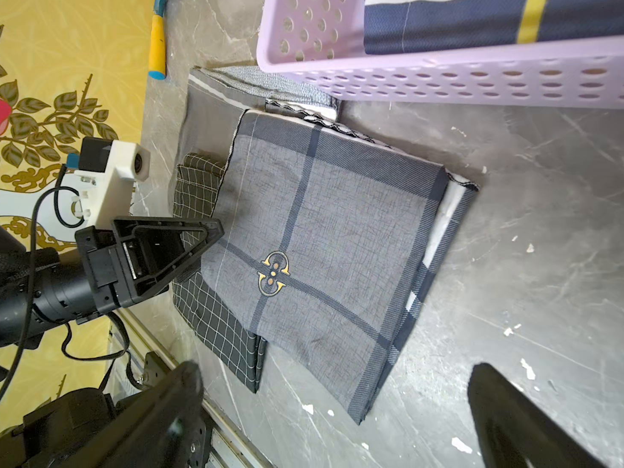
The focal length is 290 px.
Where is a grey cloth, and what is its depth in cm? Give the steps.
Pixel: (327, 204)
Edge pixels: (278, 345), (353, 137)
Apparent span = sqrt((353 - 278)^2 + (345 - 137)^2) = 221 px
Actual span: about 18.6 cm
Distance from the camera = focal length * actual span / apparent span = 290 * 18.6 / 221 = 24.4 cm
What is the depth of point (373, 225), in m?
0.225
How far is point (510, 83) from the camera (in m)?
0.149
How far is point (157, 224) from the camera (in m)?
0.249
